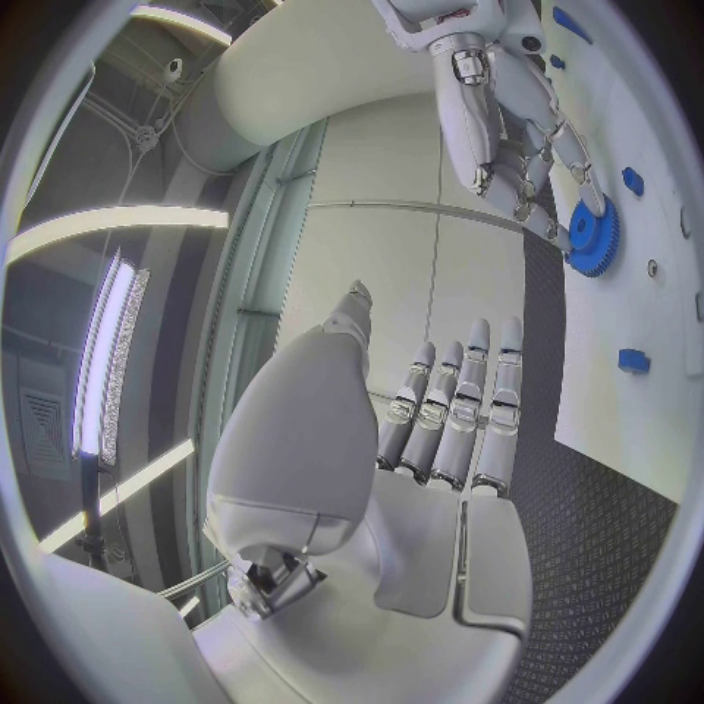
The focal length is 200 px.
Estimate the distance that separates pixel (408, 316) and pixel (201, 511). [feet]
7.8 ft
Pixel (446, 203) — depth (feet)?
2.9 ft
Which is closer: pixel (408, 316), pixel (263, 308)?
pixel (408, 316)
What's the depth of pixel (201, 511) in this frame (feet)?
4.7 ft
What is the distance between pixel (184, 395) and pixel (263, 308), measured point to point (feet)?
3.4 ft
